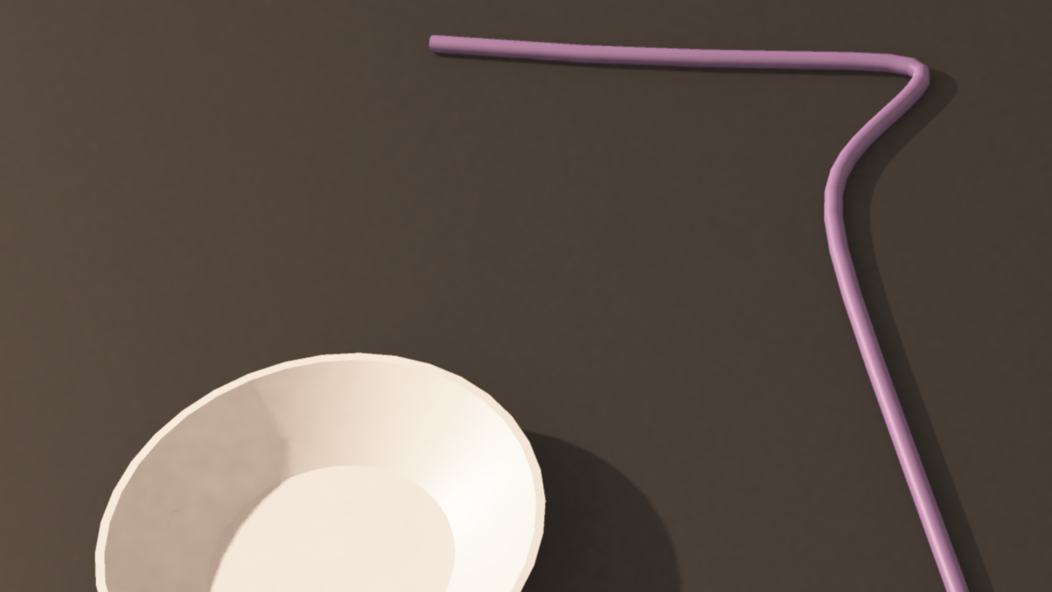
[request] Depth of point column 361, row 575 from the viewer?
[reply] 103 cm
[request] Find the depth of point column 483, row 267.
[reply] 112 cm
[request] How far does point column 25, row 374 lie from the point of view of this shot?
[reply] 112 cm
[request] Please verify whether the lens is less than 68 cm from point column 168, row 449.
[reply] No
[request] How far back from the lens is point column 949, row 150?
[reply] 113 cm
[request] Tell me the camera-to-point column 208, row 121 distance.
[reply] 119 cm
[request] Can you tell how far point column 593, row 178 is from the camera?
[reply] 114 cm
